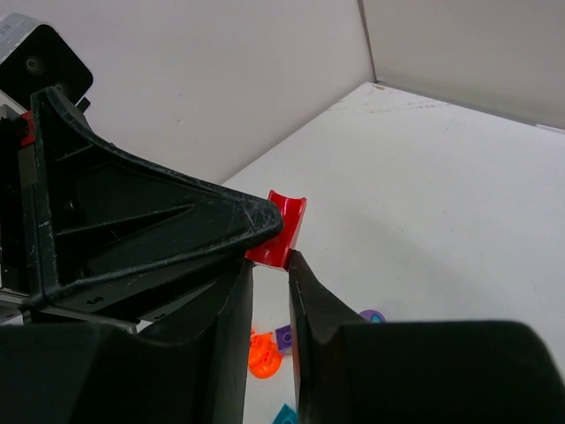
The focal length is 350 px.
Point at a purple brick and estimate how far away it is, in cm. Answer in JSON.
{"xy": [283, 333], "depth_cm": 44.3}
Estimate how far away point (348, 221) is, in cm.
55.4
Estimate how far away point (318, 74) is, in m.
0.785
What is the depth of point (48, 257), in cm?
11.5
